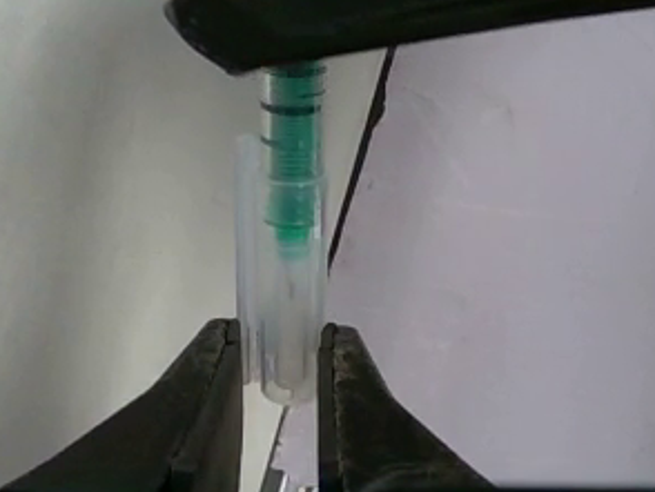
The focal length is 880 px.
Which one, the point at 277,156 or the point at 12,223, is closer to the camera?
the point at 277,156

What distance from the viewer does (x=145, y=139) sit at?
298mm

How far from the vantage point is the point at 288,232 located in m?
0.132

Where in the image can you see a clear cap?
(286, 221)

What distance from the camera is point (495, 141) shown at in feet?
1.400

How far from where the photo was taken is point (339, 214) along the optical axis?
1.190ft

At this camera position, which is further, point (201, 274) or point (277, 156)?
point (201, 274)

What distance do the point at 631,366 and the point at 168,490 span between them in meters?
0.503

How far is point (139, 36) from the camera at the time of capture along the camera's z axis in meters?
0.294

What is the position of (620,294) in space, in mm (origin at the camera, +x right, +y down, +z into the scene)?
(174, 29, 522)

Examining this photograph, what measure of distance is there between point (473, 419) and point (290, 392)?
11.76 inches

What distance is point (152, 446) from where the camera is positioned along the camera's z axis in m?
0.091

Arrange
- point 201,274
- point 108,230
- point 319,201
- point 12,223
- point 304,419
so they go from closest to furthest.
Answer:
1. point 319,201
2. point 12,223
3. point 108,230
4. point 201,274
5. point 304,419

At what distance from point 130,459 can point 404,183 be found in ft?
1.005

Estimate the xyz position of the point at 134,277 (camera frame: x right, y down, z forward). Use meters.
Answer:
(-0.066, 0.011, 0.299)

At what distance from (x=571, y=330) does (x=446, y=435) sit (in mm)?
114

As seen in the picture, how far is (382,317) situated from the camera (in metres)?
0.381

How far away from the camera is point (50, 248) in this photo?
0.912ft
